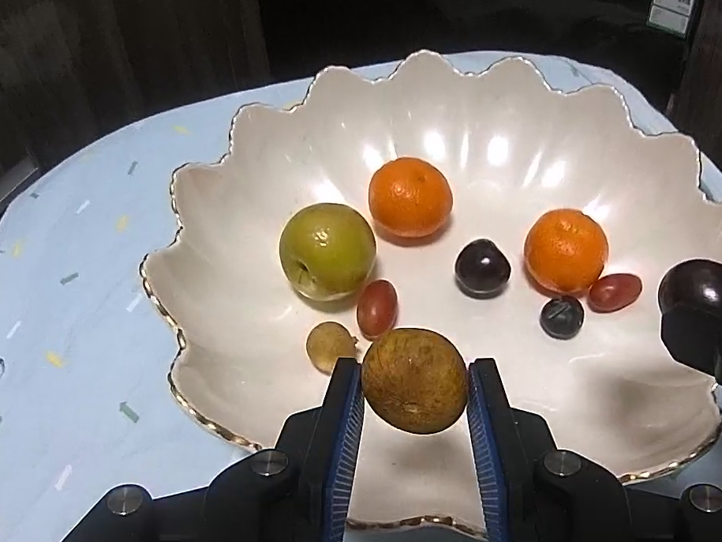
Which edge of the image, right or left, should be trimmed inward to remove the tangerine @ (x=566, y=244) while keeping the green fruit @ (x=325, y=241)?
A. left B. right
B

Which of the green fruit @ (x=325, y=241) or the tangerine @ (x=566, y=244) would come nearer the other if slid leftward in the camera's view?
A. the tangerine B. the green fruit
A

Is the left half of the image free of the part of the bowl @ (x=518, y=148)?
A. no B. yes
B

